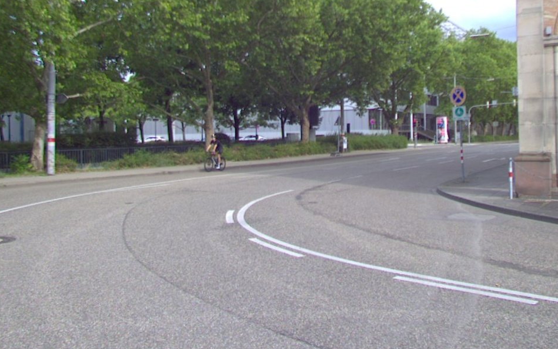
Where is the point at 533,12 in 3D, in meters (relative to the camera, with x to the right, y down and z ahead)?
(5.49, -3.39, 12.34)

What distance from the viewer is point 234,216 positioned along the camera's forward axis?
1134 cm

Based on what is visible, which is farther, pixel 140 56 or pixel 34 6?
pixel 140 56

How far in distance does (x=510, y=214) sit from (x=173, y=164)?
21.6m

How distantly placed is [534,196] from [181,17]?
19.9 metres

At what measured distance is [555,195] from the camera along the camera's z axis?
1239 cm

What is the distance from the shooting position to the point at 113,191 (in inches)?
688

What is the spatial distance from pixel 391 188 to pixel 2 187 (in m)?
12.1

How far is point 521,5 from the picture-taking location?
1246 centimetres

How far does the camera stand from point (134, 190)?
57.5ft

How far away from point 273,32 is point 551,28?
2056cm

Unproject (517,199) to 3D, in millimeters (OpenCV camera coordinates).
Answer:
(5131, 505, 12615)

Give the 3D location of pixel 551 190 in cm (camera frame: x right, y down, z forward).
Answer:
(578, 33, 1241)

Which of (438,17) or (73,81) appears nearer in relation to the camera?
(73,81)

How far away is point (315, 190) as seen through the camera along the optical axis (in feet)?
55.2

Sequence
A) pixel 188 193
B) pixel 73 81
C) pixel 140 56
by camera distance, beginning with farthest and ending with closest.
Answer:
pixel 140 56 > pixel 73 81 > pixel 188 193

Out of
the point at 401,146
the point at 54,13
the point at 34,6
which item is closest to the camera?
the point at 34,6

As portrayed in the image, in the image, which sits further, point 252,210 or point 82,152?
point 82,152

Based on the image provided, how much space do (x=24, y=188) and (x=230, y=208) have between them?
32.4 ft

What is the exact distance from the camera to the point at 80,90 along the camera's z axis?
3154 cm

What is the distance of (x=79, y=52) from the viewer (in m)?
24.6

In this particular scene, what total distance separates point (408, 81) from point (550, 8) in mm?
47690

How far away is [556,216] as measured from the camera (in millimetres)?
10318
